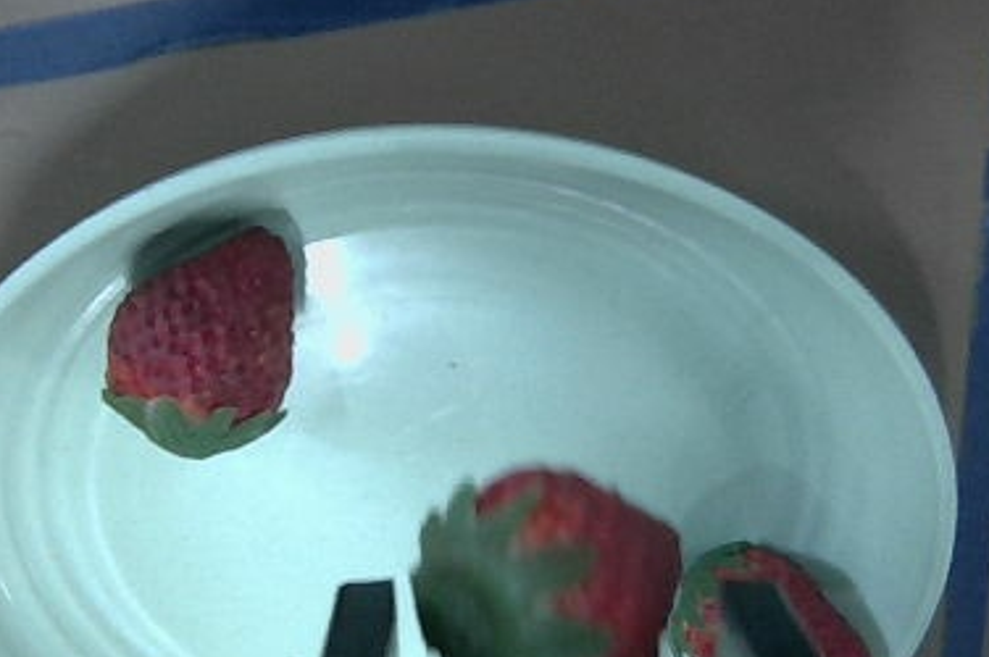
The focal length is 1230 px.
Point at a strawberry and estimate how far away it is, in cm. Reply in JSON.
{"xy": [543, 582], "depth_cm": 14.4}
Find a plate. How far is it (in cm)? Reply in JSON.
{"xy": [524, 298], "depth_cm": 21.7}
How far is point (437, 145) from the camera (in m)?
0.179
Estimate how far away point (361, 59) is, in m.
0.196
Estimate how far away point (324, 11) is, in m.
0.191
